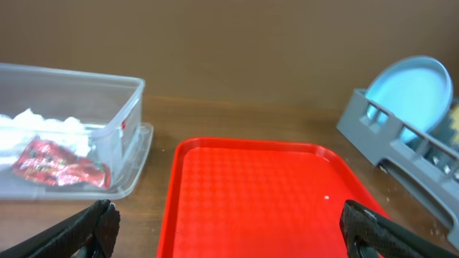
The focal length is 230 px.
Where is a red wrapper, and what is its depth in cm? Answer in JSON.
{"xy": [62, 166], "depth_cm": 28.4}
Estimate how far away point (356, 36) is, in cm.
58.2
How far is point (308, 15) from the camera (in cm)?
54.3
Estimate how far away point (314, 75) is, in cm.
62.1
